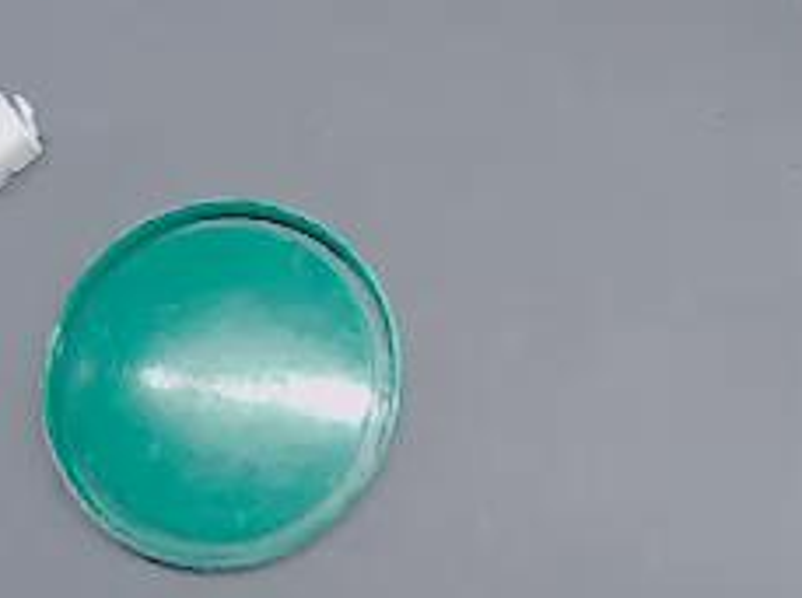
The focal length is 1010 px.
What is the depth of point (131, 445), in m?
0.23
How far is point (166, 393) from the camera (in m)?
0.23
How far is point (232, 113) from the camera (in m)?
0.25
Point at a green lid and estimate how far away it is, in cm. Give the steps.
Position in the image: (222, 354)
Edges: (92, 515), (352, 256)
Span in the image = √((352 - 92)² + (515 - 256)²) = 367 px
Actual span ≈ 8.7 cm
Distance from the camera = focal length · actual span / span in the image = 1010 · 8.7 / 367 = 23.9 cm
